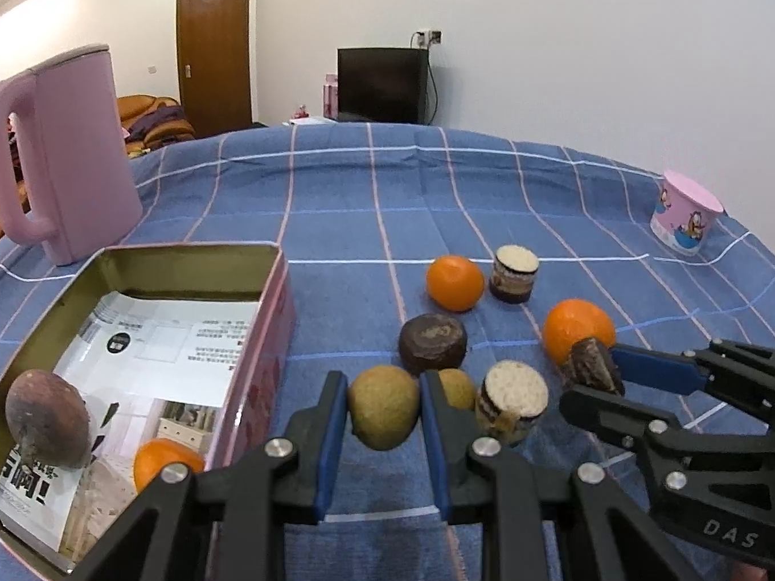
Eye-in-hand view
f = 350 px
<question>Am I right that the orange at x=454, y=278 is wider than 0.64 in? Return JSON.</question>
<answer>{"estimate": true}</answer>
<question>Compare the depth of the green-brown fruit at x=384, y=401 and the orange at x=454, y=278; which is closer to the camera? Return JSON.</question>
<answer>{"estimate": "green-brown fruit"}</answer>
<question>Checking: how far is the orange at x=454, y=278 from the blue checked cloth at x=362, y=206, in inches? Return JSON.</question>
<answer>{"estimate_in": 6.4}</answer>
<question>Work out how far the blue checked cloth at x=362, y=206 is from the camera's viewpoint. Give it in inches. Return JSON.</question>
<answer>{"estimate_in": 13.5}</answer>
